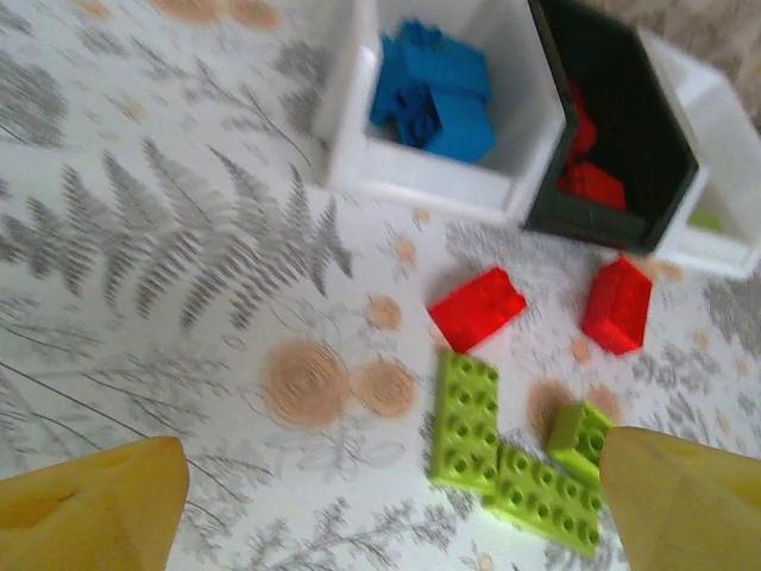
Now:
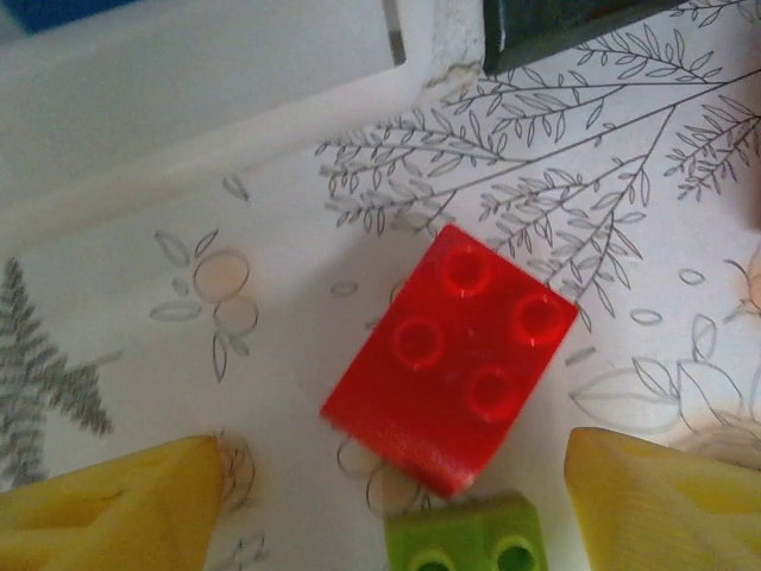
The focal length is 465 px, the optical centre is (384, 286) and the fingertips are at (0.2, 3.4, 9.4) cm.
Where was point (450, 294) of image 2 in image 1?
[495, 284]
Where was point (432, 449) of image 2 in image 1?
[477, 322]
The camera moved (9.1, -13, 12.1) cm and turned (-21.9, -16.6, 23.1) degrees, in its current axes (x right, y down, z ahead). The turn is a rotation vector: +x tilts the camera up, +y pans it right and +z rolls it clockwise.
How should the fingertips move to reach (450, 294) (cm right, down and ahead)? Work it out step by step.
Same point in image 1: (495, 284)
Lens distortion: small
Without the rotation = (495, 284) rotated by (21.9, 16.6, -23.1) degrees = (618, 0)
Shift in y = 0 - 294 = -294 px
Pixels from centre = 0 - 286 = -286 px
Depth = (focal length * move down - pixels from centre * move ahead) / shift = (465 * (-13) - (-286) * 12.1) / (-294) = (-6045 - (-3460.6)) / (-294) = -2584.4 / (-294) = 8.8 cm
Right of the camera = (x - centre x) * depth / focal length = (450 - 384) * 8.8 / 465 = 1.2 cm
Down from the camera = (y - centre y) * depth / focal length = (294 - 286) * 8.8 / 465 = 0.2 cm
From the fingertips = (right, down, depth) - fingertips = (1.2, 0.2, 8.8) - (0.2, 3.4, 9.4) = (1.0, -3.2, -0.6) cm
Is that point where the fingertips would close? no
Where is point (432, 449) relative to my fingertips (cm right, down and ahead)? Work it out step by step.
Same point in image 1: (477, 322)
Lens distortion: small
Without the rotation = (477, 322) rotated by (21.9, 16.6, -23.1) degrees = (608, 58)
Shift in y = 58 - 449 = -391 px
Pixels from centre = 58 - 286 = -228 px
Depth = (focal length * move down - pixels from centre * move ahead) / shift = (465 * (-13) - (-228) * 12.1) / (-391) = (-6045 - (-2758.8)) / (-391) = -3286.2 / (-391) = 8.4 cm
Right of the camera = (x - centre x) * depth / focal length = (432 - 384) * 8.4 / 465 = 0.9 cm
Down from the camera = (y - centre y) * depth / focal length = (449 - 286) * 8.4 / 465 = 2.9 cm
From the fingertips = (right, down, depth) - fingertips = (0.9, 2.9, 8.4) - (0.2, 3.4, 9.4) = (0.7, -0.5, -1.0) cm
Is that point where the fingertips would close? yes
